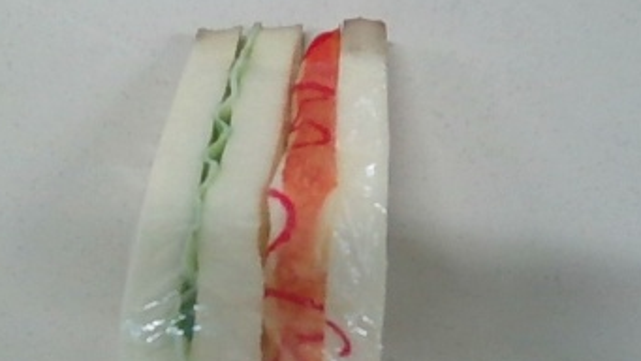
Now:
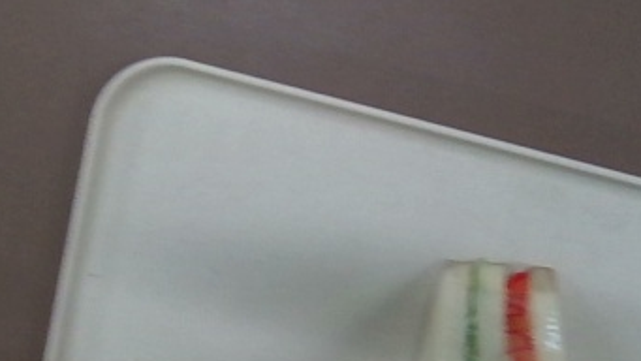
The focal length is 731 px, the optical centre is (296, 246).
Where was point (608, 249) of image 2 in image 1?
out of view
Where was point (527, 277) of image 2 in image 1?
[338, 37]
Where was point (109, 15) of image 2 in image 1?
out of view
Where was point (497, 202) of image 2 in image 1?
out of view
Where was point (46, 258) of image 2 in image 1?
out of view
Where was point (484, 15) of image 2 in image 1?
out of view
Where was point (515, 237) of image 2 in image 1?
out of view
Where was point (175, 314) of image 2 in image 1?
out of view
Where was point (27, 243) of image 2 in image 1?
out of view
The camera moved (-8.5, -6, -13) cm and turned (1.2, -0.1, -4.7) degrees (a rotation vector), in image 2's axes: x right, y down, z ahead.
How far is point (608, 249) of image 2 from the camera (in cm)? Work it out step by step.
Match in image 1: out of view, so can't triangulate
Depth by eye ≈ 31.6 cm
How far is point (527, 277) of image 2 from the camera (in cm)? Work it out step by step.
Match in image 1: (338, 37)
Lens distortion: small
Without the rotation = (338, 37) rotated by (-1.2, 0.1, 4.7) degrees = (355, 58)
Shift in y = 58 − 277 = -219 px
Pixels from centre = 58 − 246 = -188 px
Depth = (focal length × move down − pixels from centre × move ahead) / shift = (731 × (-6) − (-188) × (-13)) / (-219) = (-4386 − 2444) / (-219) = -6830 / (-219) = 31.2 cm
